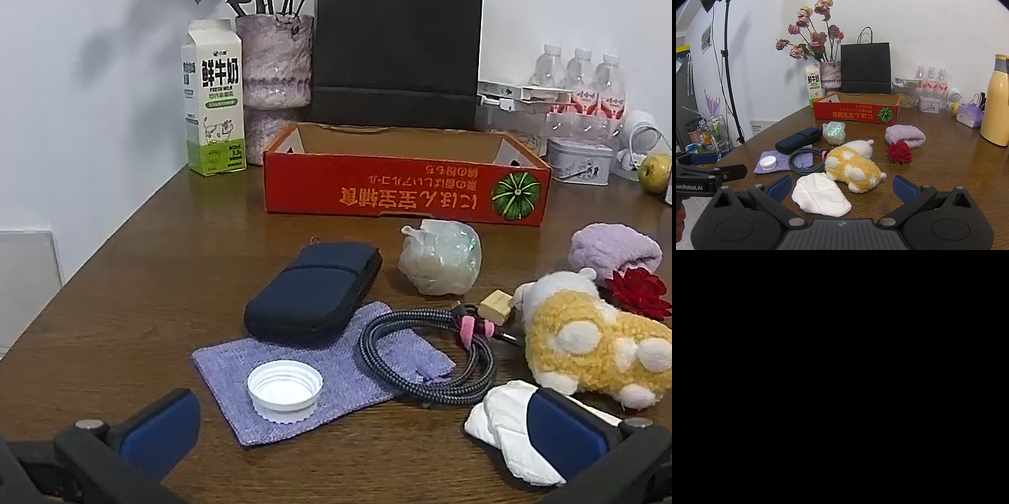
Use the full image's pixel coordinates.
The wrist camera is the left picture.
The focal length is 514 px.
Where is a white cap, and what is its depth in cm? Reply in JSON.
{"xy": [285, 390], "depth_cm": 26.9}
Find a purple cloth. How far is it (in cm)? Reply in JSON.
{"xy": [319, 380], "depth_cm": 28.0}
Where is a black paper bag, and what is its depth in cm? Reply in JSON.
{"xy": [398, 46], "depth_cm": 72.5}
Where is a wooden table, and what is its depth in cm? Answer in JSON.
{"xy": [161, 276], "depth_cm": 42.8}
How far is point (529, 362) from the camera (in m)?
0.302
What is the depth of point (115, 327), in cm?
34.7
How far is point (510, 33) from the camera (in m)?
0.820
